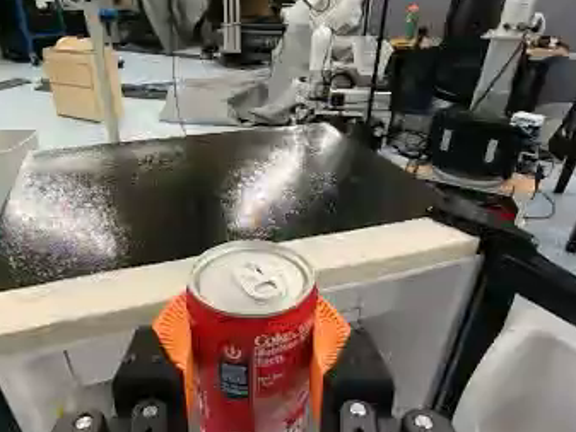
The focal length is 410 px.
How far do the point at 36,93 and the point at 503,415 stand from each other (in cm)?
523.6

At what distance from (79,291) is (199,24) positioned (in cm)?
840.0

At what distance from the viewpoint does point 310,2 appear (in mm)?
2262

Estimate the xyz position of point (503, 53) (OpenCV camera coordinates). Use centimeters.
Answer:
(85.2, -64.1, 174.2)

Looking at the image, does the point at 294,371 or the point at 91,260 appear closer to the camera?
the point at 294,371

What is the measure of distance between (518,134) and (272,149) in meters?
1.26

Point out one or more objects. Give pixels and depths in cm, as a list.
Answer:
- red can (253, 407): 17.9 cm
- fridge (207, 202): 44.0 cm

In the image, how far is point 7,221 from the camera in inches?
15.25

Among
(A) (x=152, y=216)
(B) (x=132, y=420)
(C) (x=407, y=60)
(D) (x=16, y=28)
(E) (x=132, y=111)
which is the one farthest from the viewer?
(D) (x=16, y=28)

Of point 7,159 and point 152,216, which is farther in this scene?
point 7,159

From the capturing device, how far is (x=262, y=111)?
3.40 meters

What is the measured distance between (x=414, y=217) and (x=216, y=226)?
7.84 inches

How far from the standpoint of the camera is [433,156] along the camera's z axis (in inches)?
67.16

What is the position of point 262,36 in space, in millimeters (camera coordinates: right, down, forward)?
(-357, -2397, 5665)

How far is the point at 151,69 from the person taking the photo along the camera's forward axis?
569.9 centimetres

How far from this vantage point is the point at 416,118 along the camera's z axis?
298.2 centimetres

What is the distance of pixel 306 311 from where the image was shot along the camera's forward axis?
0.554 feet

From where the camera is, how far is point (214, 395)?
17.9cm
